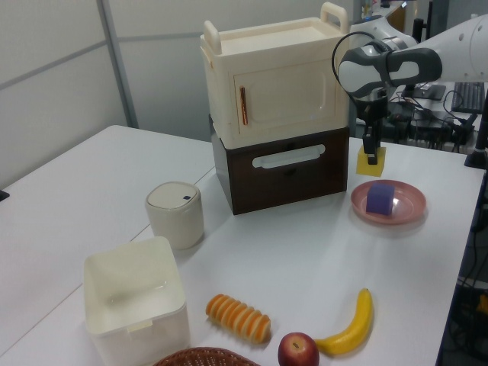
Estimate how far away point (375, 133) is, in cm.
115.0
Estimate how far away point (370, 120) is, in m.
1.124
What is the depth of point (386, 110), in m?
1.127
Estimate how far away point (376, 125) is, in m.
1.147
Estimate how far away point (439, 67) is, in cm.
79.2
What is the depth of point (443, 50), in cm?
78.1
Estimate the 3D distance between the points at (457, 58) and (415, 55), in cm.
7.0
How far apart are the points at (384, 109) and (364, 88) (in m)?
0.195
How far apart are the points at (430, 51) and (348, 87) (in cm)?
20.6
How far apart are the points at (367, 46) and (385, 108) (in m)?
0.206
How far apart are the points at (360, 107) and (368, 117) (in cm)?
3.1
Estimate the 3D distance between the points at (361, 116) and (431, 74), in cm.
33.6
